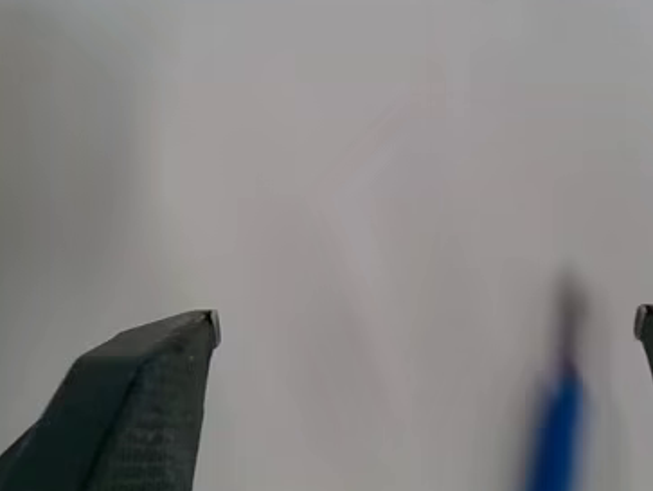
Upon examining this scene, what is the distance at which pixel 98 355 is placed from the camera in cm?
7.9

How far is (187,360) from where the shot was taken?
90mm

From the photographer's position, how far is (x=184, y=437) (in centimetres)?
8.7

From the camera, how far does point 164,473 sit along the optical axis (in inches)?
3.12

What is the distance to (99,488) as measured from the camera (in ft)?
0.208

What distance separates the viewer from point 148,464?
0.074 metres

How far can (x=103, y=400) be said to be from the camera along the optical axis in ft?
0.232

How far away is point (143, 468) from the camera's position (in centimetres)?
7.3
